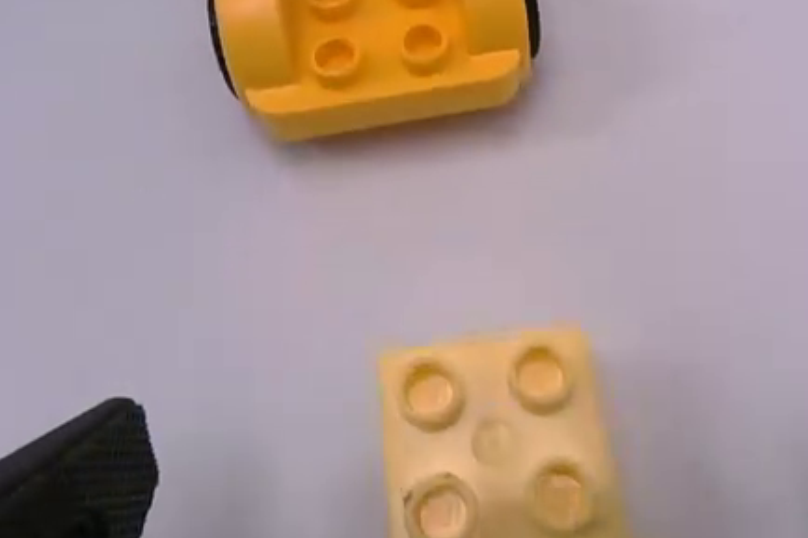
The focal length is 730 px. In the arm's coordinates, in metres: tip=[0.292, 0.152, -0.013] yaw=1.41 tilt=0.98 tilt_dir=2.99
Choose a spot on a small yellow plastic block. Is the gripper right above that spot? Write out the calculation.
Small yellow plastic block: pixel (505, 503)
Spot straight below the gripper: (500, 444)
Error right in the image ~ 0.000 m
Error up in the image ~ -0.008 m
Image right, in the arm's axes = (cos(yaw), sin(yaw)) = (cos(1.41), sin(1.41)) = (0.160, 0.987)
Image up, in the arm's axes = (-sin(yaw), cos(yaw)) = (-0.987, 0.160)
Move = error right * image right + error up * image up = 0.000 * (0.160, 0.987) + (-0.008) * (-0.987, 0.160) = (0.008, -0.001) m
New position = tip + move = (0.292, 0.152) + (0.008, -0.001) = (0.300, 0.151) m
Length of the move = sqrt(0.008**2 + (-0.001)**2) = 0.008 m
Lined up (within 0.02 m)? 0.008 < 0.02, so yes
